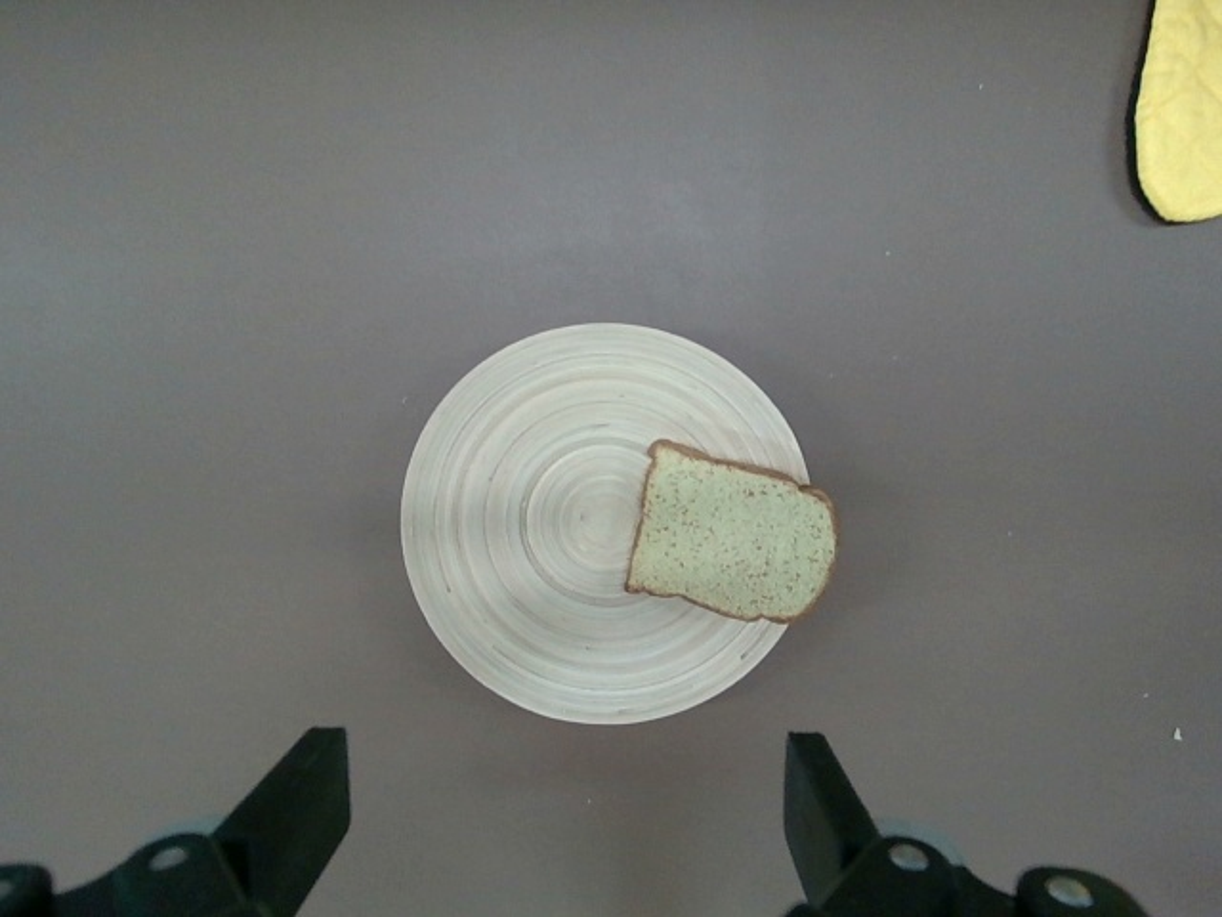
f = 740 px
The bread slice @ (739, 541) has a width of 13.9 cm.
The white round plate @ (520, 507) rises 3.3 cm from the table.
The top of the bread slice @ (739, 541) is 5.9 cm above the table.
